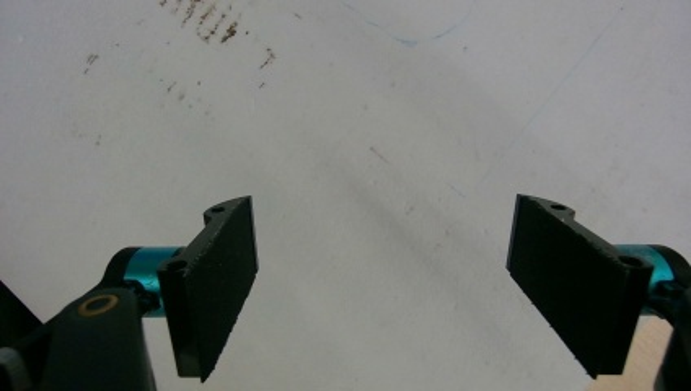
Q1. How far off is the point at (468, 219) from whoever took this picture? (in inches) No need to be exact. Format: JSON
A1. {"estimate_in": 9}

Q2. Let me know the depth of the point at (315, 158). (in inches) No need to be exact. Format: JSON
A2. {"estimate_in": 9}

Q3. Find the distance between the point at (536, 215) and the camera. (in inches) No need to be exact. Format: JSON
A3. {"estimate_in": 4}

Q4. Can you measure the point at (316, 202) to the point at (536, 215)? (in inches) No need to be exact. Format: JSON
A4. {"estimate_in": 6}

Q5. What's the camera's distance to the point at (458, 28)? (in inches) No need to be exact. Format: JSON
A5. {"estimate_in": 9}

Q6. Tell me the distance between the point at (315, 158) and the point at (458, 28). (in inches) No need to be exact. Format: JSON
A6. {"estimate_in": 5}

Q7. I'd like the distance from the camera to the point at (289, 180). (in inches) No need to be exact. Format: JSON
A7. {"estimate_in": 9}

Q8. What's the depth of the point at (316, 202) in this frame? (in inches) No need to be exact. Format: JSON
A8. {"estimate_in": 9}

